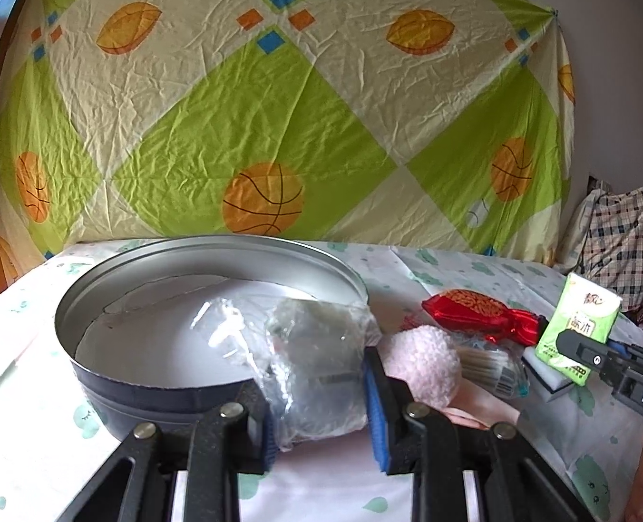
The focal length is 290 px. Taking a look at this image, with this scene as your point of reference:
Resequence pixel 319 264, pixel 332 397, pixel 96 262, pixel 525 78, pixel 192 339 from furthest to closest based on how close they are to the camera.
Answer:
1. pixel 525 78
2. pixel 96 262
3. pixel 319 264
4. pixel 192 339
5. pixel 332 397

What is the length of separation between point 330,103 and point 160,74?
12.30 inches

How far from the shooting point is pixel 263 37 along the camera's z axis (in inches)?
15.12

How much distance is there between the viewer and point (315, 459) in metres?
0.15

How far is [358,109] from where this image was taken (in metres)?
0.46

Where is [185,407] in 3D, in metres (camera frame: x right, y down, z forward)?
(-0.064, 0.067, 0.112)

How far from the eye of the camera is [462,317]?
21.6 cm

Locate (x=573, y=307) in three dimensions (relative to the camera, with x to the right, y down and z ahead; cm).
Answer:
(17.6, 2.9, 14.4)

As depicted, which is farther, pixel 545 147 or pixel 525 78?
pixel 545 147

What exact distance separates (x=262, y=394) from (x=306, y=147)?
455 mm

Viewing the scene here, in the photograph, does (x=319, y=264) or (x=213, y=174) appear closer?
(x=319, y=264)

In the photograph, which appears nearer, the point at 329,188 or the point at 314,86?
the point at 314,86

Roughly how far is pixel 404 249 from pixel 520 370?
0.41 m

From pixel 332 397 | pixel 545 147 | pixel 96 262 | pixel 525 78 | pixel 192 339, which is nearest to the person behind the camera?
pixel 332 397

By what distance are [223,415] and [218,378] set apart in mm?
149

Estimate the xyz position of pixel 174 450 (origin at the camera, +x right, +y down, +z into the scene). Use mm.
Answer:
(-42, 52, 61)

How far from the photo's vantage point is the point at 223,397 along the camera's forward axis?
0.384ft

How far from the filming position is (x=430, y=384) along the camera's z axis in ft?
0.47

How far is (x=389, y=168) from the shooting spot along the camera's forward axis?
514 millimetres

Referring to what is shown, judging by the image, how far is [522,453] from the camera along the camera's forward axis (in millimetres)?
49

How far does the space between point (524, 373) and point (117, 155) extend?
66.1 centimetres

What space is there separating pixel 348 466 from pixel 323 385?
0.322 feet

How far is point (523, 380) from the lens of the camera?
0.578ft
